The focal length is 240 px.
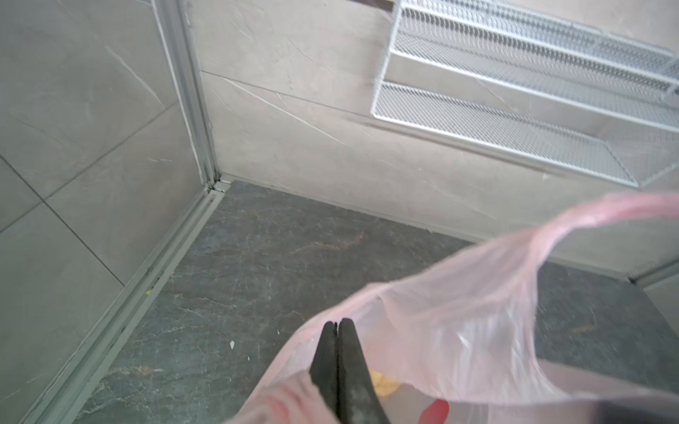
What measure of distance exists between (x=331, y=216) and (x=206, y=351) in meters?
0.34

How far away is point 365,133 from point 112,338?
21.23 inches

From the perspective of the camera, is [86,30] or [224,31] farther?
[224,31]

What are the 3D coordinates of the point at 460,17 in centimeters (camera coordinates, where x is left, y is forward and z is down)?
(-16.7, 32.4, -23.6)

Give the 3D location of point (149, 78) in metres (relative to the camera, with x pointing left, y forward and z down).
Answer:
(0.314, 0.391, -0.190)

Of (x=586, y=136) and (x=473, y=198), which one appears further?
(x=473, y=198)

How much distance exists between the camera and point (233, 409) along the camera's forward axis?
0.33m

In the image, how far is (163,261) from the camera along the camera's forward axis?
1.495 ft

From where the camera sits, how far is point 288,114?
19.34 inches

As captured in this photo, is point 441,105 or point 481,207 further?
point 481,207

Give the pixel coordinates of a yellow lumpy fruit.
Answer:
(383, 384)

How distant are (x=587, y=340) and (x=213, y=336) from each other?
73.4cm

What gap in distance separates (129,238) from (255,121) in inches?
12.32

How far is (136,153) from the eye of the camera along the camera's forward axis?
1.320 ft

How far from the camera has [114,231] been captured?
395 mm

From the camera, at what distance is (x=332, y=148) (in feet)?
1.74

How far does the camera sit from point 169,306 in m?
0.39

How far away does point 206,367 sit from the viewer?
1.155 ft
